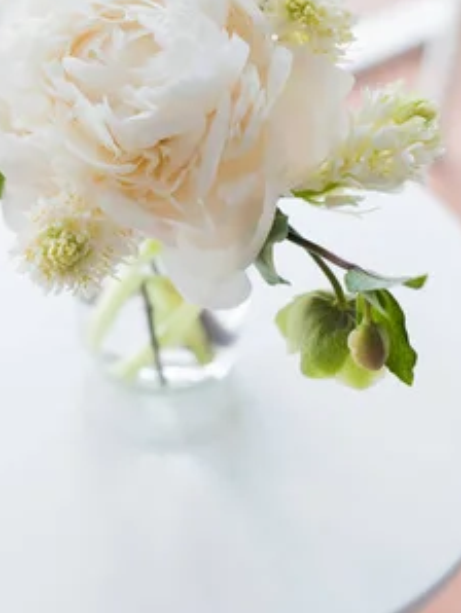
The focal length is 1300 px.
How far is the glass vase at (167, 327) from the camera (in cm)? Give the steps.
Edges: (103, 291), (226, 371)
Real span ≈ 8.8 cm
Apparent span = √((226 − 103)² + (371 − 291)²) = 147 px
Depth = focal length × real span / apparent span = 1300 × 8.8 / 147 = 77.8 cm
